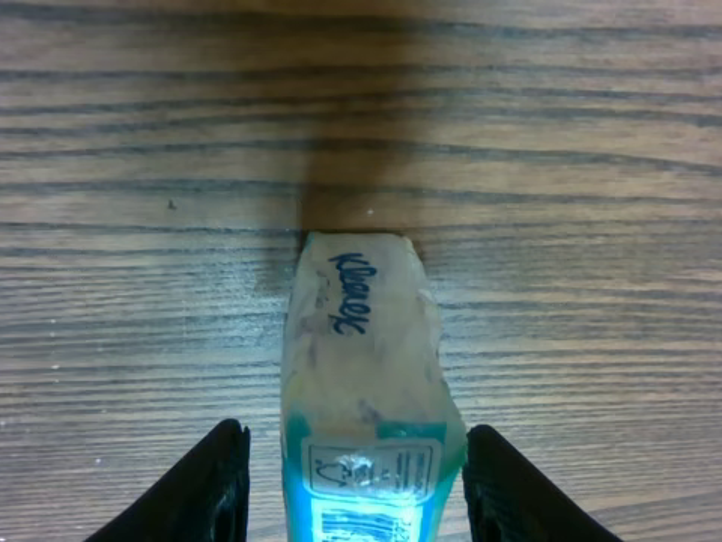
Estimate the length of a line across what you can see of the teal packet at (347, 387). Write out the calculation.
Physical size ≈ 2.7 cm
Opposite edges: (283, 387), (447, 387)
Apparent size = 447 − 283 = 164 px
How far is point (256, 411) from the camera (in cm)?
13.4
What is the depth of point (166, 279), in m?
0.109
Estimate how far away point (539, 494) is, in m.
0.065
